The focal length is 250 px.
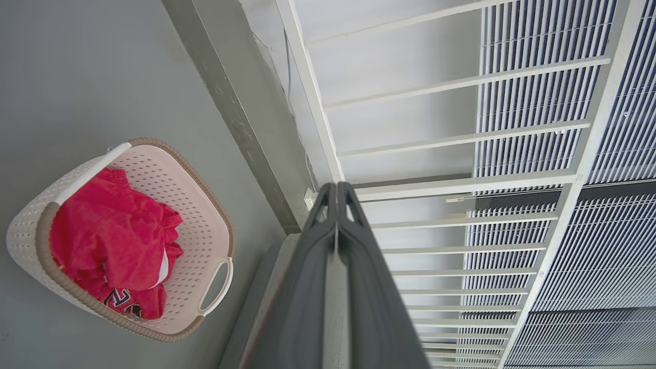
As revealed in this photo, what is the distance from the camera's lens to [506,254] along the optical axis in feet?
3.61

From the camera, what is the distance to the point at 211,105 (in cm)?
68.9

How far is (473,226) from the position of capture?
41.79 inches

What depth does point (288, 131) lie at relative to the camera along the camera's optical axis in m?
0.99

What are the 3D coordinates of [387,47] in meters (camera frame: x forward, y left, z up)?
(0.896, -0.219, 0.466)

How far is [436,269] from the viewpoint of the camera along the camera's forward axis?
50.12 inches

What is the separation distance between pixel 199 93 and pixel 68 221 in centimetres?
44.4

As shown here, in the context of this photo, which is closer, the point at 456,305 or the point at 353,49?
the point at 353,49

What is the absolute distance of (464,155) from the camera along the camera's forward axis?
1064 millimetres

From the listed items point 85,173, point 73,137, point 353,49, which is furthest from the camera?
point 353,49

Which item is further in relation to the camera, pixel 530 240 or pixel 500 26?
pixel 530 240

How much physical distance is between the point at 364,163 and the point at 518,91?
2.072ft

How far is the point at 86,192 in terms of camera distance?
332 mm

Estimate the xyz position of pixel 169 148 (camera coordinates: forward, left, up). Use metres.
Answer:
(0.382, 0.244, 0.042)

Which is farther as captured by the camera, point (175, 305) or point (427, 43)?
point (427, 43)

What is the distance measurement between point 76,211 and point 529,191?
1.26 m

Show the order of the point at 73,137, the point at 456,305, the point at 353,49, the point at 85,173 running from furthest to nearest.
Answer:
the point at 456,305 → the point at 353,49 → the point at 73,137 → the point at 85,173

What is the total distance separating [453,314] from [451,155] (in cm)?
95.1

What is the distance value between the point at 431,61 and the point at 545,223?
2.605ft

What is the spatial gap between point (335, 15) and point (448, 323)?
1.65 m

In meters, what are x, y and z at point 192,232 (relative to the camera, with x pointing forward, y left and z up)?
(0.508, 0.275, -0.116)

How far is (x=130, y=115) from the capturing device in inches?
18.37

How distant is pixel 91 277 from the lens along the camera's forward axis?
323 millimetres
